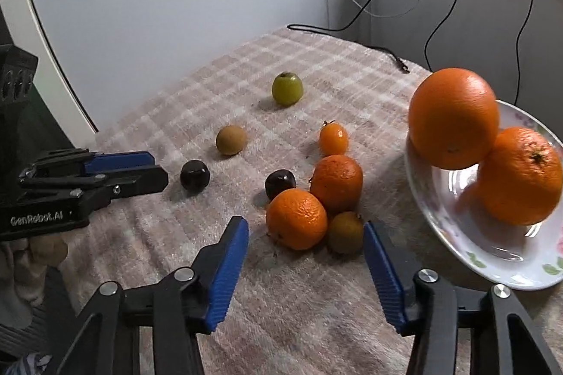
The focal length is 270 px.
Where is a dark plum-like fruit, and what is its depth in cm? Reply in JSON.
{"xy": [280, 181], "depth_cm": 18.7}
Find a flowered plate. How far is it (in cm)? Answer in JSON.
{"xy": [452, 208], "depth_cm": 16.8}
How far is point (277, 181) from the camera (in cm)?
18.7
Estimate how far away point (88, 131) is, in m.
0.283
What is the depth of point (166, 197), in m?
0.203
